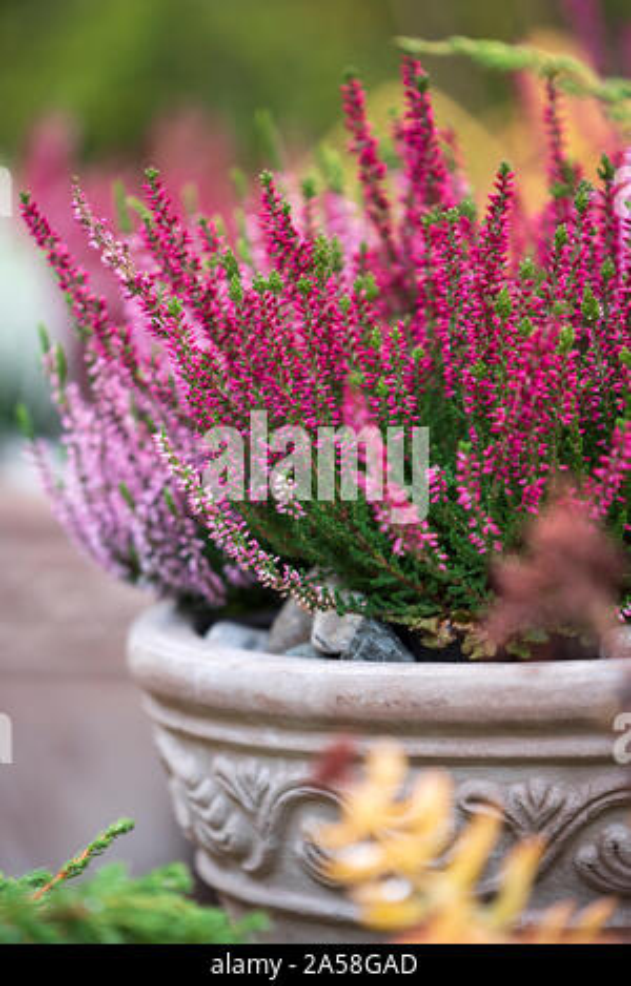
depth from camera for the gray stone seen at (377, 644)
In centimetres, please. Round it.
approximately 108 centimetres
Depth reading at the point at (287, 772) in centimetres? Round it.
approximately 105 centimetres
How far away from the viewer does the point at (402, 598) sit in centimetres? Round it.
approximately 109 centimetres
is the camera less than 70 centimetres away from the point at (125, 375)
no
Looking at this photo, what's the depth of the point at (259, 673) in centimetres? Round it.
approximately 104 centimetres
